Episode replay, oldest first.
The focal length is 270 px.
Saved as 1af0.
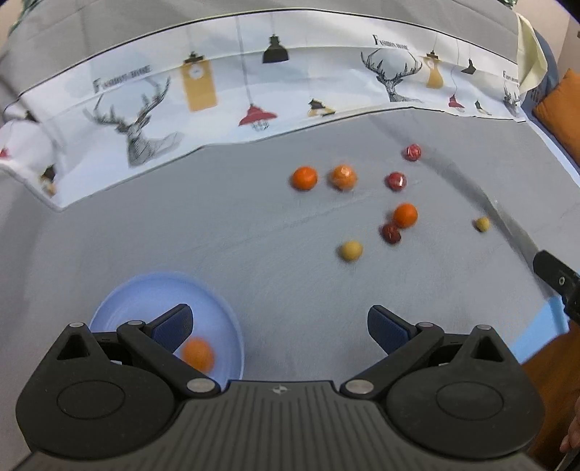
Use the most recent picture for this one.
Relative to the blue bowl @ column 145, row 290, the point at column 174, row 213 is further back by 0.086 m.
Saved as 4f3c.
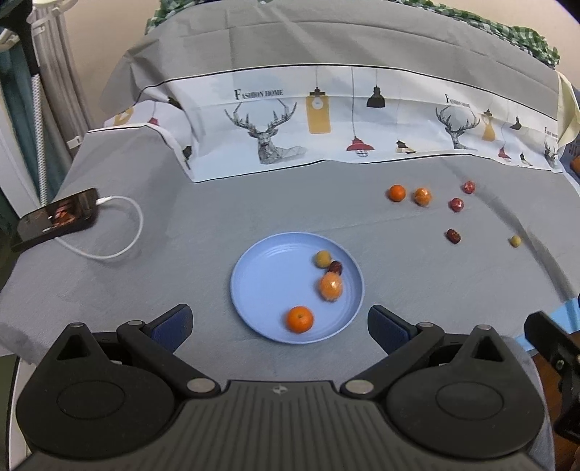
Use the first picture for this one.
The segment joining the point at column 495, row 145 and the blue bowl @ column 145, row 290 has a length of 0.829 m.
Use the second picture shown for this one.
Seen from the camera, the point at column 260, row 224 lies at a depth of 0.509 m.
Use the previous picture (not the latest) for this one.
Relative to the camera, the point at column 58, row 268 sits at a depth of 0.314 m.
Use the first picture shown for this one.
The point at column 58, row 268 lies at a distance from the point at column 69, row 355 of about 0.371 m.
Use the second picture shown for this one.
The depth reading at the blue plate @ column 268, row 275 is 0.424 m.
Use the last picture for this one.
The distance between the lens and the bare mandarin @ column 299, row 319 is 0.347 m.
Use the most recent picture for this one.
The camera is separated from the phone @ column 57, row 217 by 0.283 m.
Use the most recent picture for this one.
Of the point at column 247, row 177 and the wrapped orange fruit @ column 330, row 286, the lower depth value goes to the wrapped orange fruit @ column 330, row 286.
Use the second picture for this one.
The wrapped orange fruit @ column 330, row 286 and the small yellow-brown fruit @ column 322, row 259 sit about 0.056 m from each other.
